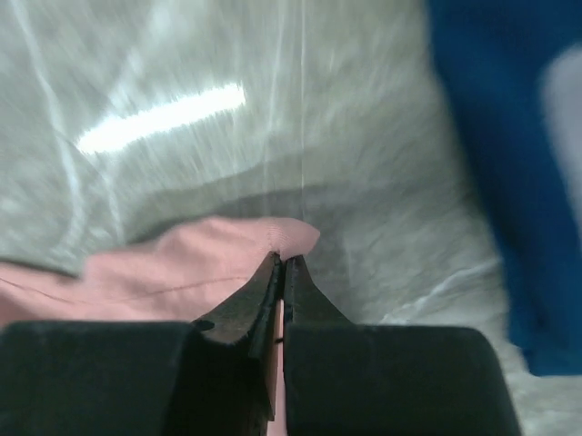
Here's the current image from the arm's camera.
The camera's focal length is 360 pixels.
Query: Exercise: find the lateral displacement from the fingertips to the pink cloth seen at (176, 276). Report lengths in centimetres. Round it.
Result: 6cm left
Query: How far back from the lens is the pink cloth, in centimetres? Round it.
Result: 19cm
